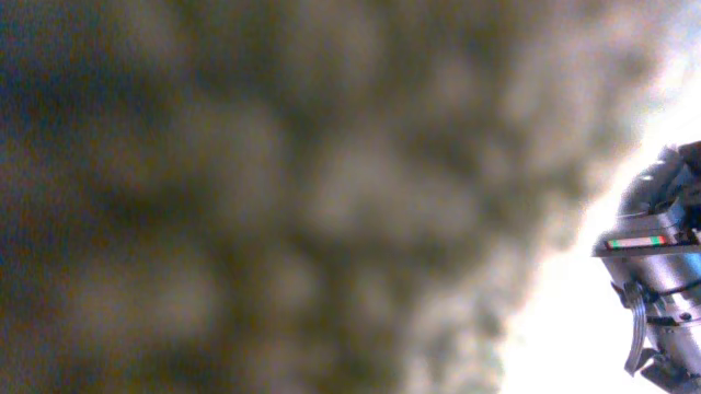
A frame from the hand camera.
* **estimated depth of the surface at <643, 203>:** 20.1 cm.
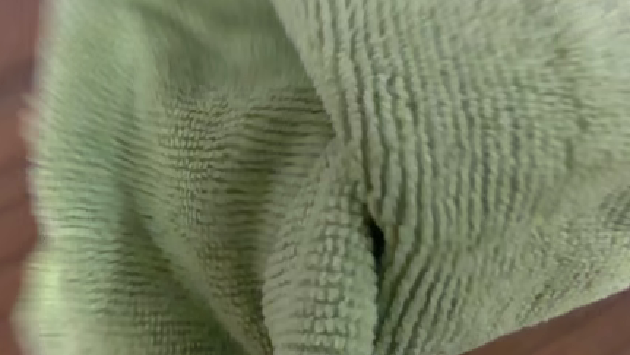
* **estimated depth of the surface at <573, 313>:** 12.7 cm.
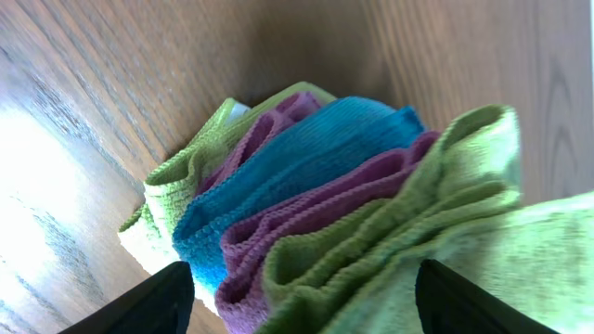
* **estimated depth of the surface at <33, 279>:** 15.5 cm.
